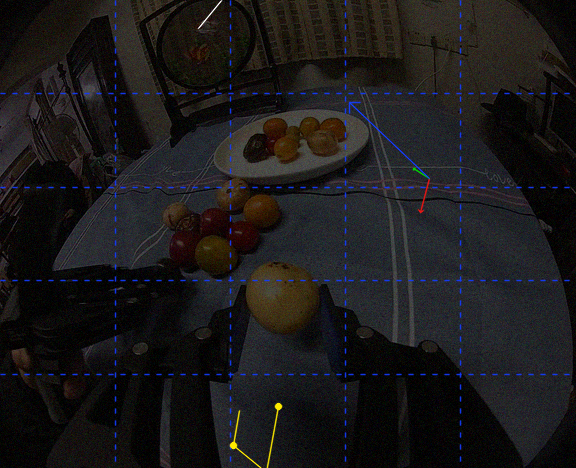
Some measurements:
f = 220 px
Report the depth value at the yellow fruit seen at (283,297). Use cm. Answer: Approx. 9.8 centimeters
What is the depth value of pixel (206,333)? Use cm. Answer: Approx. 7.4 centimeters
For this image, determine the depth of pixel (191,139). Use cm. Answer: Approx. 52.0 centimeters
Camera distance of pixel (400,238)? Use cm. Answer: Approx. 19.2 centimeters
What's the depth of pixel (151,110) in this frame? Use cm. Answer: Approx. 125.5 centimeters
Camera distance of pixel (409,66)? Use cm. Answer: Approx. 73.2 centimeters
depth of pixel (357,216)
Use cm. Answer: Approx. 22.4 centimeters
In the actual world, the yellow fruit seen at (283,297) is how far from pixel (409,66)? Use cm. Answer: Approx. 124.4 centimeters
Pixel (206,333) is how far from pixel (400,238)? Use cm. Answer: Approx. 18.6 centimeters
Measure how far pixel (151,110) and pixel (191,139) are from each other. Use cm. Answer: Approx. 126.3 centimeters
